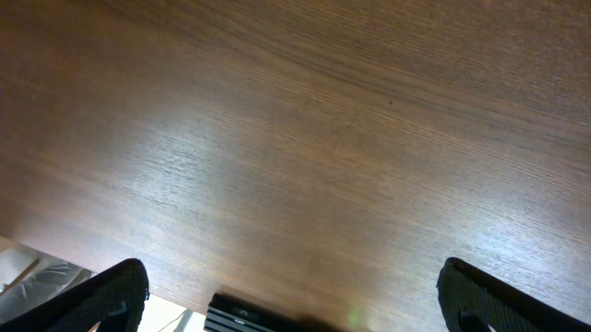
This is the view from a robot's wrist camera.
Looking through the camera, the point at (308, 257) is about 13 in away.
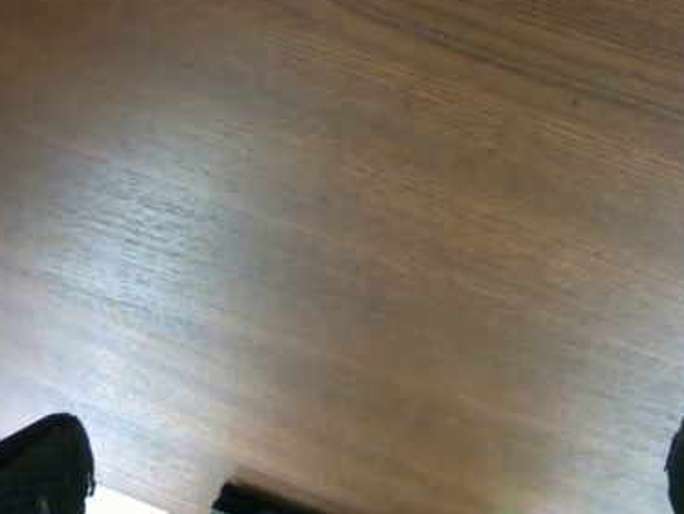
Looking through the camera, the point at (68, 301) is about 15 in away.
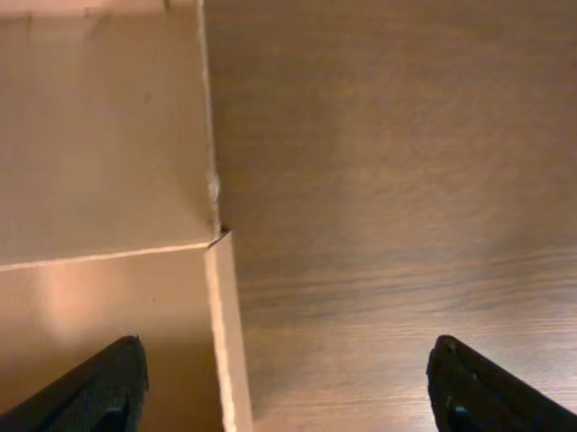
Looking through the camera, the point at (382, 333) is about 10 in away.
